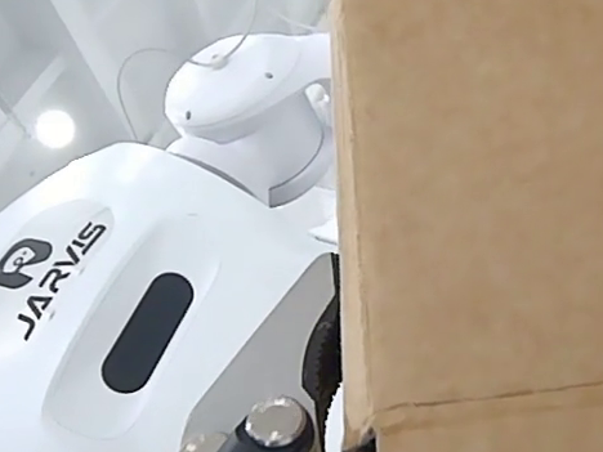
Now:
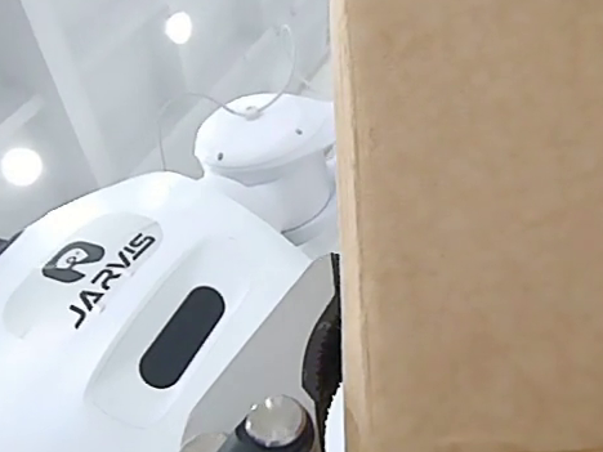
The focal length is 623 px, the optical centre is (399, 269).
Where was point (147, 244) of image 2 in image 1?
[97, 234]
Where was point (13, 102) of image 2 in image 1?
[37, 64]
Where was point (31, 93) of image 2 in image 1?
[54, 53]
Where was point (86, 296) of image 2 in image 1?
[34, 302]
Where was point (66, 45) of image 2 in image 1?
[79, 1]
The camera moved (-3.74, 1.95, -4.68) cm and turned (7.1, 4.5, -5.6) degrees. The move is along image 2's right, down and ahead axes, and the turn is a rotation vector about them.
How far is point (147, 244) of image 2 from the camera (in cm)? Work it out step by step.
Match in image 1: (97, 234)
Lens distortion: small
Corrected for the turn = (97, 234) rotated by (-7.1, -4.5, 5.6) degrees = (36, 278)
Shift in x = 36 - 147 = -111 px
Pixels from centre = 36 - 399 = -363 px
Depth = (focal length × move right - pixels from centre × move ahead) / shift = (623 × (-3.74) - (-363) × (-4.68)) / (-111) = (-2330.02 - 1698.84) / (-111) = -4028.86 / (-111) = 36.3 cm
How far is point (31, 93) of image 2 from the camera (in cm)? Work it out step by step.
Match in image 1: (54, 53)
Lens distortion: small
Corrected for the turn = (54, 53) rotated by (-7.1, -4.5, 5.6) degrees = (22, 94)
Shift in x = 22 - 31 = -9 px, too small to triangulate
Depth ≈ 422.9 cm
